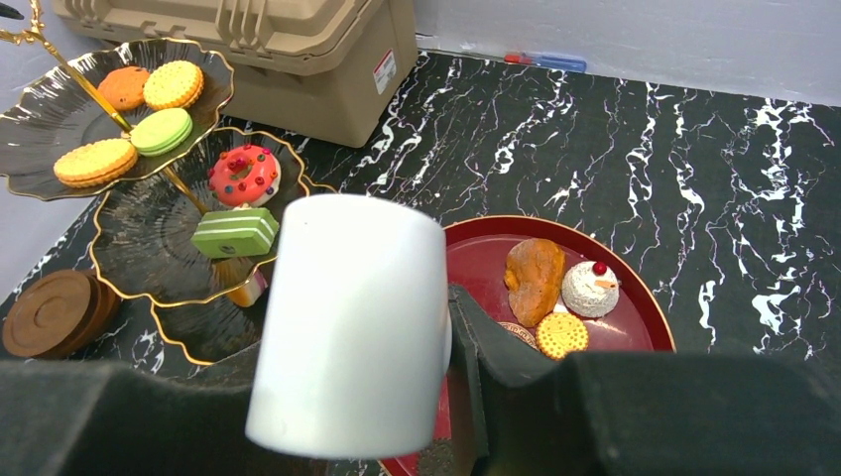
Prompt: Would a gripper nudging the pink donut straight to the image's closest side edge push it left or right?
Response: Left.

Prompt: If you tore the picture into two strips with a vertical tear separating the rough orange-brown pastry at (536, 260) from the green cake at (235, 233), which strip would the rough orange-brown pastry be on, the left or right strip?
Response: Right.

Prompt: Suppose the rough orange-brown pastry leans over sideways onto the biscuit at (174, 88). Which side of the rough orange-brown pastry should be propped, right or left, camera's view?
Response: Left.

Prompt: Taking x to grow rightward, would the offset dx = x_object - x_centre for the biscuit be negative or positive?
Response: Negative.

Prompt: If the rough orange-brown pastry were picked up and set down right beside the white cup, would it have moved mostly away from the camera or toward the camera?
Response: Toward the camera.

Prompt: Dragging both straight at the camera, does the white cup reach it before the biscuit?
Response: Yes.

